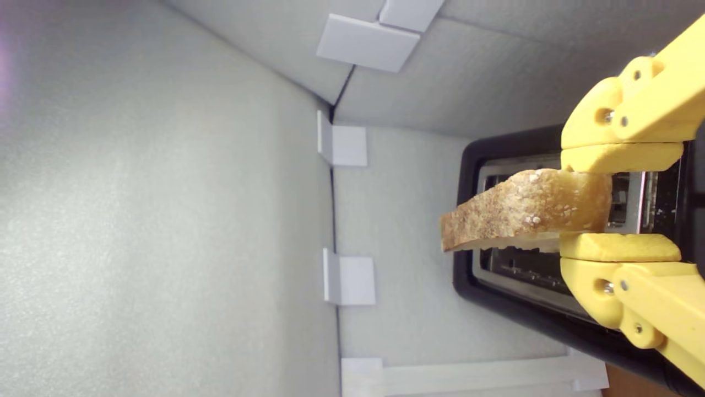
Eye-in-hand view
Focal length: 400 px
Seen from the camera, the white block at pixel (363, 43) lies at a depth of 22 inches.
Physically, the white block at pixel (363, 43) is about 5 inches in length.
